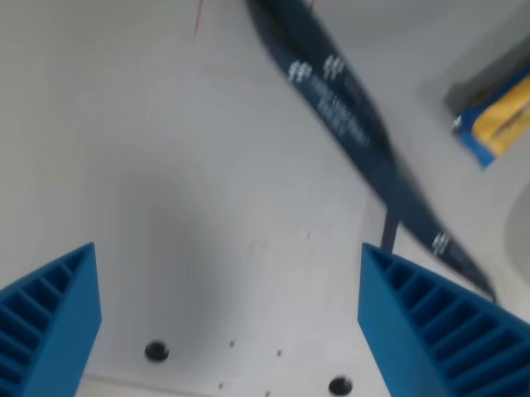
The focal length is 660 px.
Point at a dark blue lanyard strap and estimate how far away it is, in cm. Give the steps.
Position in the image: (296, 39)
Edges: (348, 155), (385, 128)
Apparent size = √((385 − 348)² + (155 − 128)²) = 46 px
Actual size ≈ 2.8 cm
Depth = focal length × actual size / apparent size = 660 × 2.8 / 46 = 40.2 cm
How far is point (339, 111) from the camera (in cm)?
41.3
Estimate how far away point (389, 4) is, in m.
0.395
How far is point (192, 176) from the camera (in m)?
0.436
